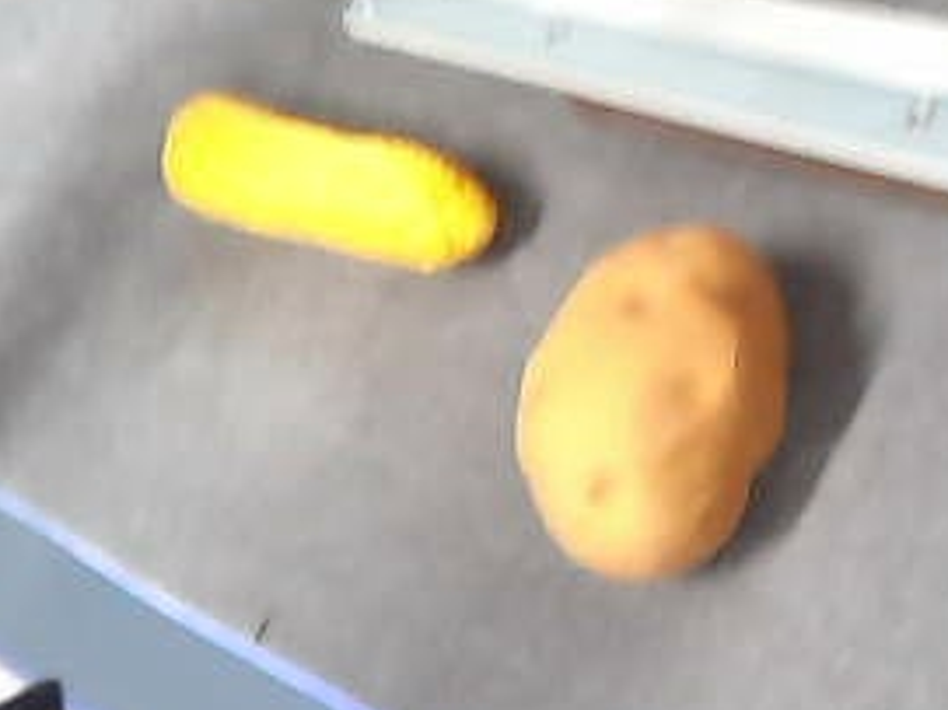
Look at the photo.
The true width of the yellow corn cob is 3.6 cm.
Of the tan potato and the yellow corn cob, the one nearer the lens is the tan potato.
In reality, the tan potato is 6.7 cm wide.
